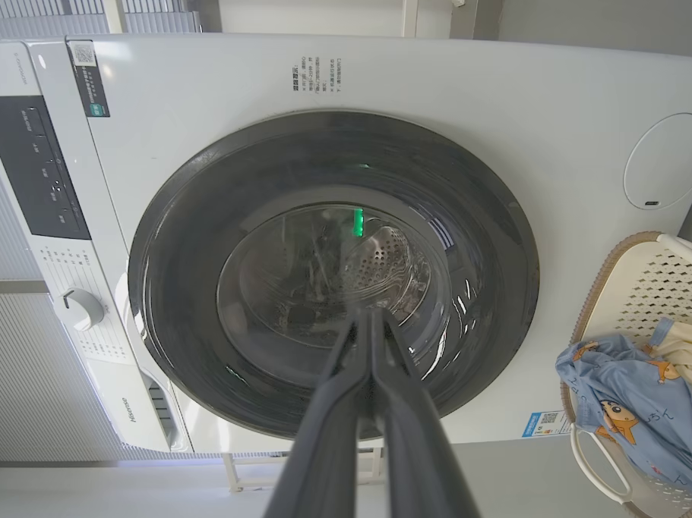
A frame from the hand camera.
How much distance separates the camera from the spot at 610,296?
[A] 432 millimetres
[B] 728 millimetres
A
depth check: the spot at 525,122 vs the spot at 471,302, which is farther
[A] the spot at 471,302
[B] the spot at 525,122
A
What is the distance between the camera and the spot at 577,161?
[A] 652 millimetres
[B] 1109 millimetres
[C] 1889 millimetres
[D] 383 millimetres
D
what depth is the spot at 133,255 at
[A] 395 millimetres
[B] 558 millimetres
A
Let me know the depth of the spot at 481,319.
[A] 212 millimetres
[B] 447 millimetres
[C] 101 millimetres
B
